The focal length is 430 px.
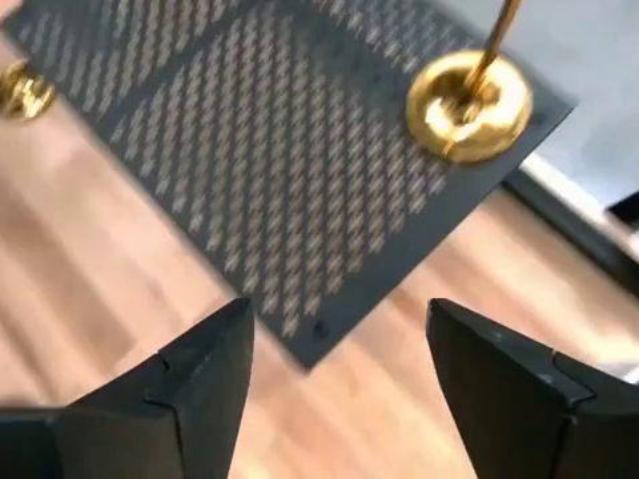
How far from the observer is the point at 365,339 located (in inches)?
14.04

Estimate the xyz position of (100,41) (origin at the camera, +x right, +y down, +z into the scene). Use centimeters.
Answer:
(-14.9, -13.4, 28.8)

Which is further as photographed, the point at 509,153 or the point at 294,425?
the point at 294,425

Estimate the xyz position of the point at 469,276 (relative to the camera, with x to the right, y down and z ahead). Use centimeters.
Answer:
(12.4, 3.1, 36.3)

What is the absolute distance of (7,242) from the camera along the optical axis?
0.406 metres

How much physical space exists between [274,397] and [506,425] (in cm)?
30.0

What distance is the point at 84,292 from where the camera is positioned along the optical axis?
1.267 feet

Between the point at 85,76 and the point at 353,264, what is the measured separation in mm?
217

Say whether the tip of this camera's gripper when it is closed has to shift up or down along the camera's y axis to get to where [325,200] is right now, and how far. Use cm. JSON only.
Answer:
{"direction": "up", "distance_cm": 4.1}

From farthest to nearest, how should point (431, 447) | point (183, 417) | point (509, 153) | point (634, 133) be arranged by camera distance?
point (634, 133) → point (431, 447) → point (509, 153) → point (183, 417)

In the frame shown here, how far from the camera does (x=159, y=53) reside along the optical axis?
0.923 ft

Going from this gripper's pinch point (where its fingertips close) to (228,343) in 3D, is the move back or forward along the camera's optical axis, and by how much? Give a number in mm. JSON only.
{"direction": "back", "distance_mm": 29}

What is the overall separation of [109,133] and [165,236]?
0.466 feet

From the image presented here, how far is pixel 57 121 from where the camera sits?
1.440 feet

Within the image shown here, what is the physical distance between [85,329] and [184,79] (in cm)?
24.2

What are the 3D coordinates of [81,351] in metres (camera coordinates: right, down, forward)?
(-0.209, 0.099, 0.372)

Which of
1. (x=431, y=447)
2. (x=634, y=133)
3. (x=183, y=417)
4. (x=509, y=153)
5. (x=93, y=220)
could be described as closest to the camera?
(x=183, y=417)

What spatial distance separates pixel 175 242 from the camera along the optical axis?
39.3cm

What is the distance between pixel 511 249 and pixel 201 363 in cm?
34.6

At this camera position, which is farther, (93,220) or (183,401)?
(93,220)

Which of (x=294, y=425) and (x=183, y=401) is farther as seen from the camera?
(x=294, y=425)

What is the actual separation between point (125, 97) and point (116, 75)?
0.77 inches

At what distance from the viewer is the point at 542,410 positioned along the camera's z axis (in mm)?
65

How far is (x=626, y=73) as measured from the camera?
4.370 feet

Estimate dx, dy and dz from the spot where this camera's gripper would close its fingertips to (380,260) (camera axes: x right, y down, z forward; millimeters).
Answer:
(25, -8, 125)

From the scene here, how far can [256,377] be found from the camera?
35.5 cm

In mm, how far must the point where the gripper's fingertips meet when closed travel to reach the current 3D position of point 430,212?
144
